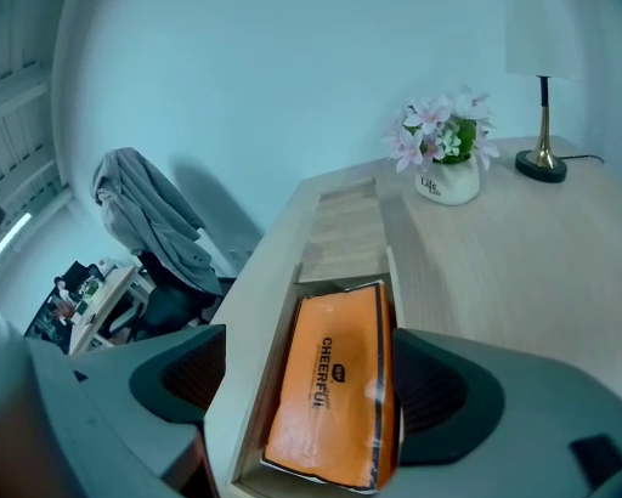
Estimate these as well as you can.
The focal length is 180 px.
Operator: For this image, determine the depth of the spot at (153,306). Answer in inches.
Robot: 30.7 inches
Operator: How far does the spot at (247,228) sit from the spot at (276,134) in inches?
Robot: 20.5 inches
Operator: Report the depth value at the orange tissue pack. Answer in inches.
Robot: 4.4 inches
